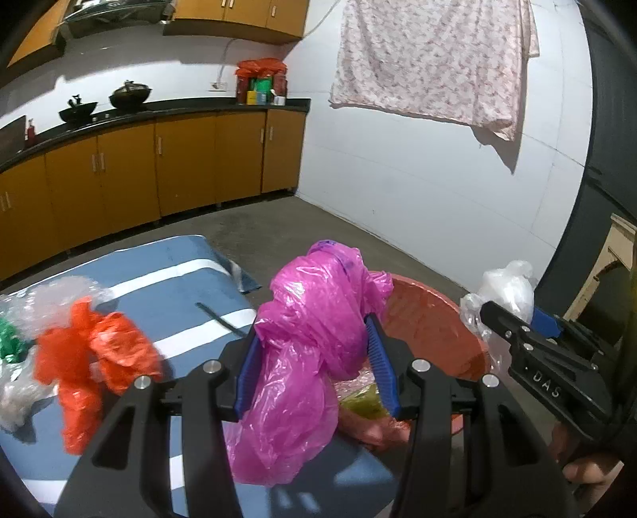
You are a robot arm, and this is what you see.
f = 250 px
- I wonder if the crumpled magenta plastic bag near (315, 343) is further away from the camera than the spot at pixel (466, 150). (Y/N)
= N.
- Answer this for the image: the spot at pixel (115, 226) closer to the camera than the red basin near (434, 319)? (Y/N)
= N.
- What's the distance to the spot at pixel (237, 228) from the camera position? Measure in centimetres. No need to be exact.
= 149
